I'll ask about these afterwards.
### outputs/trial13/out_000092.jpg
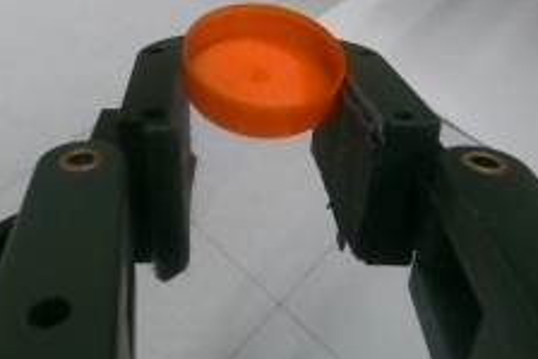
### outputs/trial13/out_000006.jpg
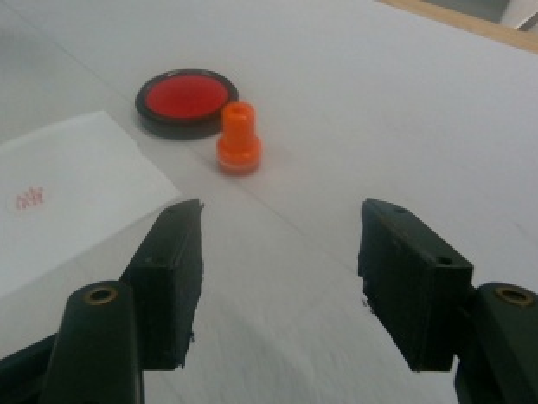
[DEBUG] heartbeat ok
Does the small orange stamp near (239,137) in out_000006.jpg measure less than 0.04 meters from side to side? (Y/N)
Y

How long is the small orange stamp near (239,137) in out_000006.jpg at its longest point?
Best guess, 0.040 meters.

